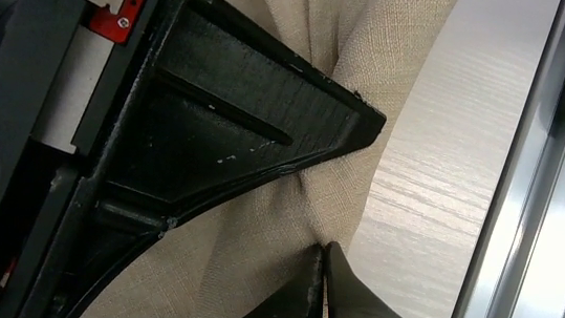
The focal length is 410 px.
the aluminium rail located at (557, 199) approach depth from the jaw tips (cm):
3
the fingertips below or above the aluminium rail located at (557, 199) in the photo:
below
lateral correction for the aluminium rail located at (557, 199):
right
